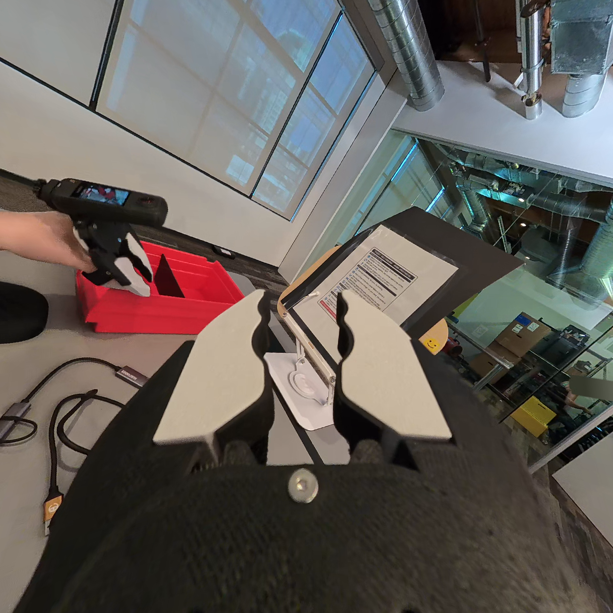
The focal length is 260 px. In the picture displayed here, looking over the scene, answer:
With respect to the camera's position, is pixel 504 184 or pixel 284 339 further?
pixel 504 184

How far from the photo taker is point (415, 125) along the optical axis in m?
3.006

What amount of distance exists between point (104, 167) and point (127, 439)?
3.098 meters

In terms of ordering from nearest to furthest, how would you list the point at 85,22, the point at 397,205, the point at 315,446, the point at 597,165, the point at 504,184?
the point at 315,446 → the point at 85,22 → the point at 597,165 → the point at 504,184 → the point at 397,205

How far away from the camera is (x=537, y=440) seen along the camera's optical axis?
165.94 inches

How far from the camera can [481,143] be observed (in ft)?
8.230

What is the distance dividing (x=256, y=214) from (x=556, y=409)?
5836 millimetres

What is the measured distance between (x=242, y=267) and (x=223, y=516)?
133.50 inches

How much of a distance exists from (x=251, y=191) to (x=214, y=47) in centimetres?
125.6

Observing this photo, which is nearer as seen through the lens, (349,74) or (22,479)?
(22,479)

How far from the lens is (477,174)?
370.7 cm

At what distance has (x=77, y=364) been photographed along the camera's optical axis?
383 millimetres

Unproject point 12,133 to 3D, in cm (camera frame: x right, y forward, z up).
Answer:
(-217.6, 190.2, 128.1)

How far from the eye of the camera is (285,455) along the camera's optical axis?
45.5 cm

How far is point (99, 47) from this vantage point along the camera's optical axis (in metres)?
1.921

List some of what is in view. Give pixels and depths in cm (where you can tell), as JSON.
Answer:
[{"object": "orange plug", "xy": [53, 505]}, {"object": "white stand", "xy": [298, 391], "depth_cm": 60.9}, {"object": "red bin", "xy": [159, 315], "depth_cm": 47.4}]

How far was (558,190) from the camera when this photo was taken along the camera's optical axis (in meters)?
2.817

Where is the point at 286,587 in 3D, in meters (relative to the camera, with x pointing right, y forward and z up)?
(-0.003, 0.039, -0.042)
